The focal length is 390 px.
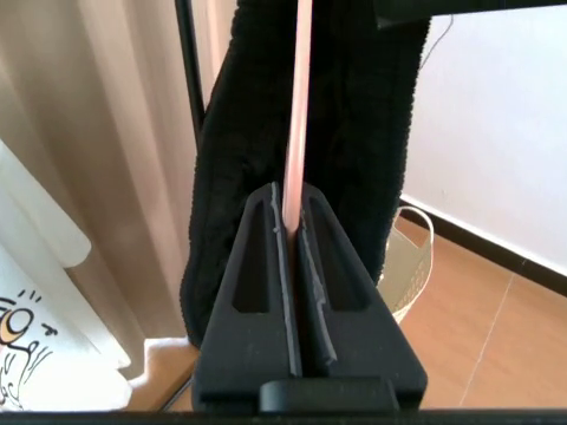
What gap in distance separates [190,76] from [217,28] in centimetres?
33.4

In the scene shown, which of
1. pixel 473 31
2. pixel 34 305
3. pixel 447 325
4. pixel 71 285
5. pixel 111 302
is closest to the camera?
pixel 34 305

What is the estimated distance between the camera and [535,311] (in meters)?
1.416

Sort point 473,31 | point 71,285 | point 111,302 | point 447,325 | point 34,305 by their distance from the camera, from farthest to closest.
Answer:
point 447,325
point 473,31
point 111,302
point 71,285
point 34,305

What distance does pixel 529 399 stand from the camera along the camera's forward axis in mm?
1202

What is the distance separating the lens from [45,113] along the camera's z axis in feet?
1.894

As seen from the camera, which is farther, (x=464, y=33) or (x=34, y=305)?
(x=464, y=33)

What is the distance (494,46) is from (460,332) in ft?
2.975

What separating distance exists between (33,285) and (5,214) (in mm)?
105

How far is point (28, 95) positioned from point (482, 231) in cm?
149.2

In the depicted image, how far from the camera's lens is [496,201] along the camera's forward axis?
1.385 metres

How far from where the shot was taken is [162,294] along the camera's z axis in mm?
999

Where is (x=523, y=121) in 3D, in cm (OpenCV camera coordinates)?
(71.2, -27.3, 118.2)

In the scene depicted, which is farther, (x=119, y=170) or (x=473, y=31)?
(x=473, y=31)

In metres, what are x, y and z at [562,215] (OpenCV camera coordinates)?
(0.892, 0.009, 1.282)

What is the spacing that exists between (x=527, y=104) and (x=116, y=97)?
1128 mm

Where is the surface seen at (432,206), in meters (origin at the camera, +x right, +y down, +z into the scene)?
(0.585, -0.027, 1.547)

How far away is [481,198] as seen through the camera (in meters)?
1.411

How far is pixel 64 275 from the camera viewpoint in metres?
0.582

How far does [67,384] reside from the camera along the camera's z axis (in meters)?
0.623

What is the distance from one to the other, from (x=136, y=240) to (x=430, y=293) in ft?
3.572

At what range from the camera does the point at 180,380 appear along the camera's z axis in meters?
1.170

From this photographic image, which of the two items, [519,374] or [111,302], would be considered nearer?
[111,302]
